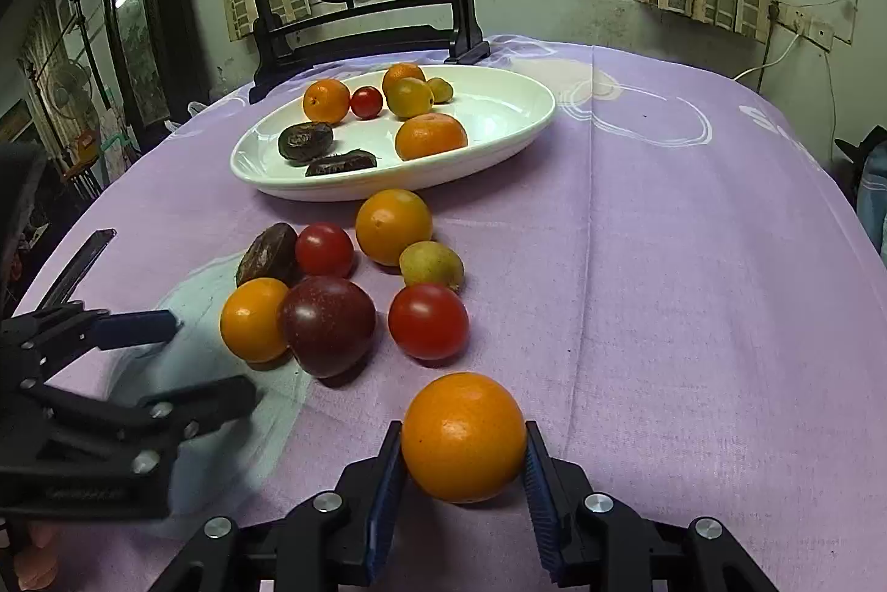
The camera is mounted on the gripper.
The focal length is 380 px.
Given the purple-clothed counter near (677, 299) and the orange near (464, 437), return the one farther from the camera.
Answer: the purple-clothed counter
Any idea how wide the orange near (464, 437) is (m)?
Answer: 0.035 m
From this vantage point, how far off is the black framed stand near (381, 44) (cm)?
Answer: 41.0 cm
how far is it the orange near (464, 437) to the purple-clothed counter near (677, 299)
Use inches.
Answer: 4.8 in
